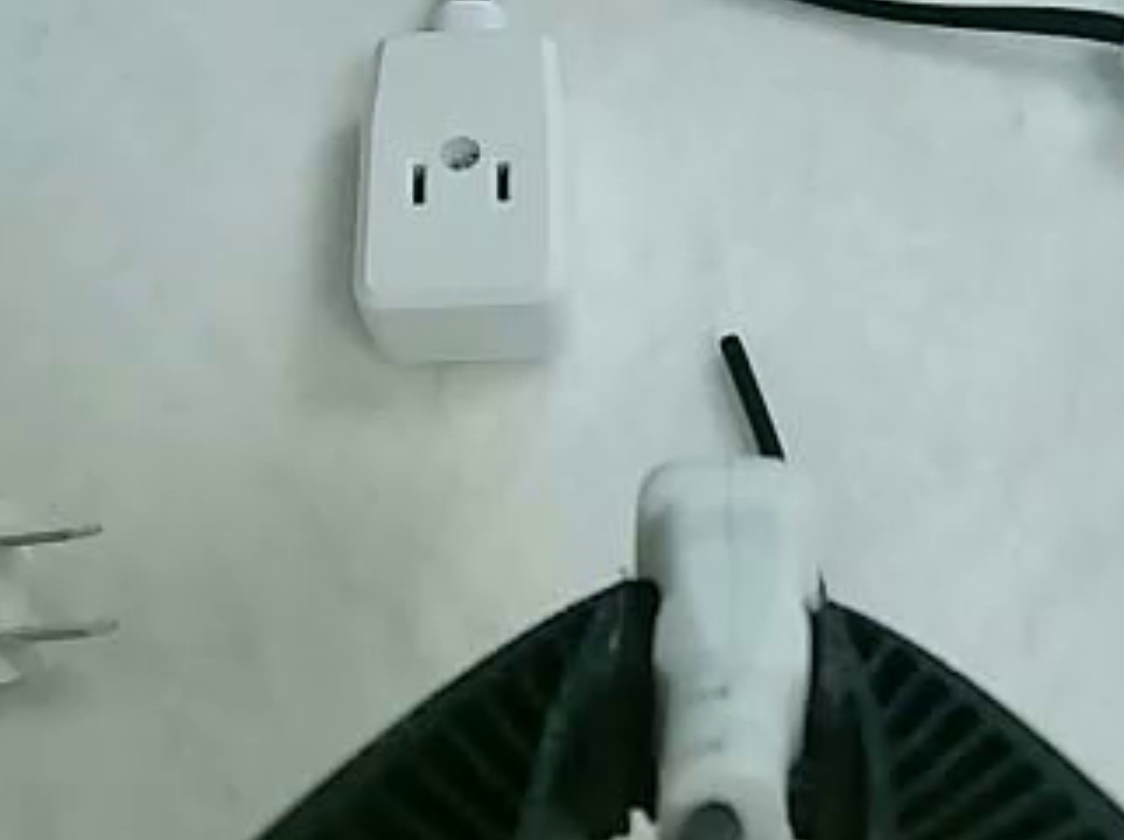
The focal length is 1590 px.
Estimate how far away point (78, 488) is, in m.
0.231
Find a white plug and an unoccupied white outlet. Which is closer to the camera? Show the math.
White plug: at (716, 533), depth ~ 13.7 cm
Unoccupied white outlet: at (456, 197), depth ~ 22.9 cm
Depths: 13.7 < 22.9
Answer: white plug
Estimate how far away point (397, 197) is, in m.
0.229
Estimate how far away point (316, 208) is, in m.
0.250
